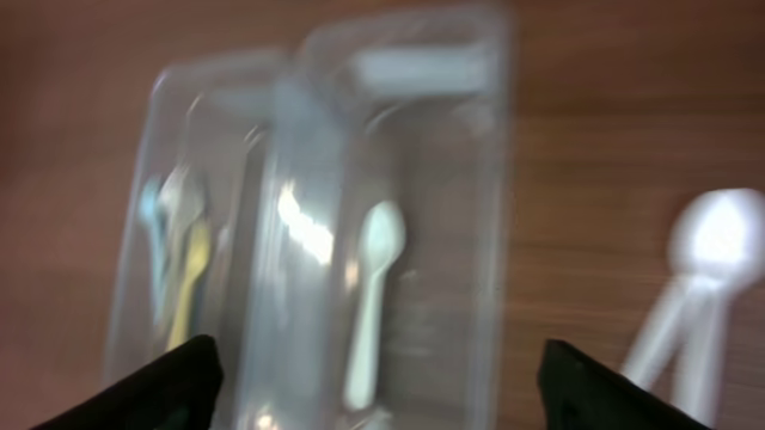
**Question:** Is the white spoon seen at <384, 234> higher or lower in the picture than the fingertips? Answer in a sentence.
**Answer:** The white spoon seen at <384, 234> is higher in the picture.

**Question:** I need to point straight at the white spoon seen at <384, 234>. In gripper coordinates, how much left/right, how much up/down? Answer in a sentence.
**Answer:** To center the white spoon seen at <384, 234> on the tool axis, the gripper moves 0.3 cm to the right and 7.7 cm down.

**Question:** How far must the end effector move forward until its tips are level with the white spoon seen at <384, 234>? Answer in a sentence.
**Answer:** In the pointing direction, the distance still to close between the jaws and the white spoon seen at <384, 234> is 21.2 cm.

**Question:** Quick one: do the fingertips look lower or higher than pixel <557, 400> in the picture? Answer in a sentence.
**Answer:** In the picture, the fingertips appear higher than pixel <557, 400>.

